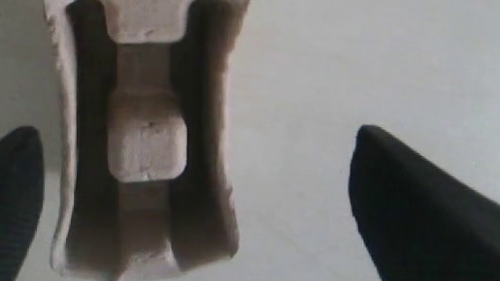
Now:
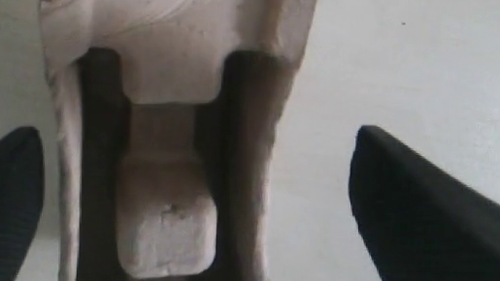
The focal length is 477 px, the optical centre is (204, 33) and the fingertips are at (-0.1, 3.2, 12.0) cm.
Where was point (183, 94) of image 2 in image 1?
[157, 35]
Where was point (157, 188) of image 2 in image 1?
[138, 110]
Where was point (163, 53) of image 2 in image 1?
[138, 1]
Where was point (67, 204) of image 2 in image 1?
[65, 119]
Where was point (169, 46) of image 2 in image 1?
out of view
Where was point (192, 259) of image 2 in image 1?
[167, 165]
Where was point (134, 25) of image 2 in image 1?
out of view
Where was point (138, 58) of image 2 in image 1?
[118, 5]
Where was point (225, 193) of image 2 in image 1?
[198, 121]
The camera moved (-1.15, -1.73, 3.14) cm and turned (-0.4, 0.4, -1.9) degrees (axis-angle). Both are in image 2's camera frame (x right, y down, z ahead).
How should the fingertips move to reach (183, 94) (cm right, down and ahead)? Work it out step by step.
Same point in image 1: (157, 35)
Lens distortion: small
Corrected for the turn = (157, 35) rotated by (0.4, -0.4, 1.9) degrees = (154, 30)
Shift in y = 30 − 94 = -64 px
Pixels from centre = 30 − 33 = -3 px
Depth = (focal length × move down − pixels from centre × move ahead) / shift = (477 × (-1.73) − (-3) × 3.14) / (-64) = (-825.21 − (-9.42)) / (-64) = -815.79 / (-64) = 12.7 cm
Right of the camera = (x − centre x) × depth / focal length = (183 − 204) × 12.7 / 477 = -0.6 cm
Down from the camera = (y − centre y) × depth / focal length = (94 − 33) × 12.7 / 477 = 1.6 cm
Offset = (right, down, depth) − fingertips = (-0.6, 1.6, 12.7) − (-0.1, 3.2, 12.0) = (-0.5, -1.6, 0.7) cm
Between the fingers? maybe
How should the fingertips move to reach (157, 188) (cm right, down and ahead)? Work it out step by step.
Same point in image 1: (138, 110)
Lens distortion: small
Corrected for the turn = (138, 110) rotated by (0.4, -0.4, 1.9) degrees = (132, 104)
Shift in y = 104 − 188 = -84 px
Pixels from centre = 104 − 33 = 71 px
Depth = (focal length × move down − pixels from centre × move ahead) / shift = (477 × (-1.73) − 71 × 3.14) / (-84) = (-825.21 − 222.94) / (-84) = -1048.15 / (-84) = 12.5 cm
Right of the camera = (x − centre x) × depth / focal length = (157 − 204) × 12.5 / 477 = -1.2 cm
Down from the camera = (y − centre y) × depth / focal length = (188 − 33) × 12.5 / 477 = 4.1 cm
Offset = (right, down, depth) − fingertips = (-1.2, 4.1, 12.5) − (-0.1, 3.2, 12.0) = (-1.1, 0.9, 0.5) cm
Between the fingers? maybe
